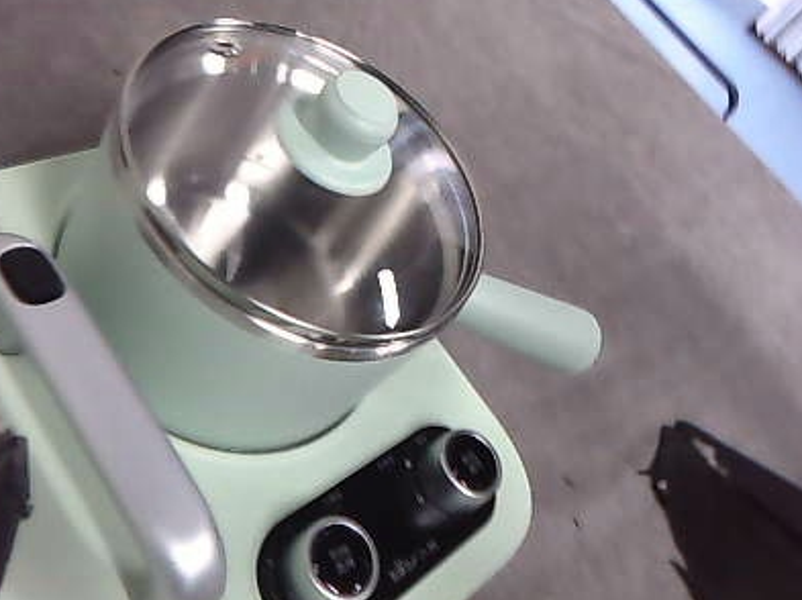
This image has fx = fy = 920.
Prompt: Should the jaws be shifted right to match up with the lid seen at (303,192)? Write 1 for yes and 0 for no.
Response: 0

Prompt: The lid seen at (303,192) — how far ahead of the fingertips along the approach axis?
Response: 0.212 m.

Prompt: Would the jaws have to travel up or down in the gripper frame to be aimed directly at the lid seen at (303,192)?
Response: Down.

